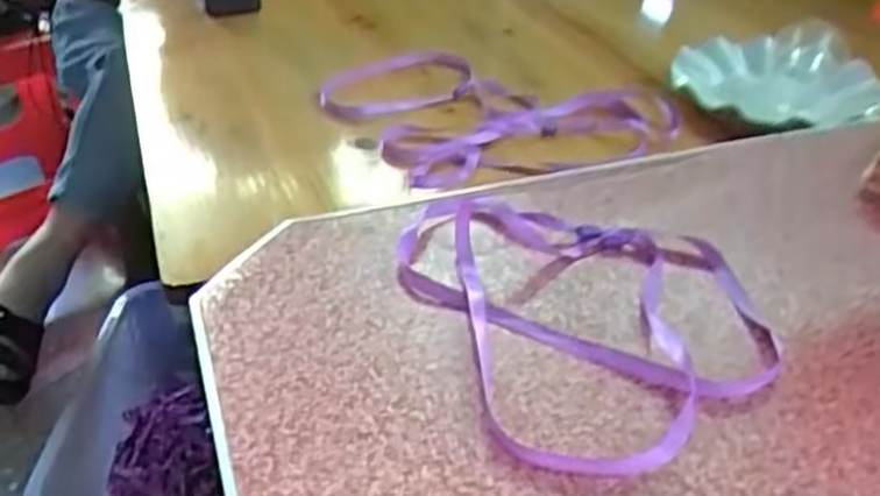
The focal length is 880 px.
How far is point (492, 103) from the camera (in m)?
0.681
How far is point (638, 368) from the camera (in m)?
0.466
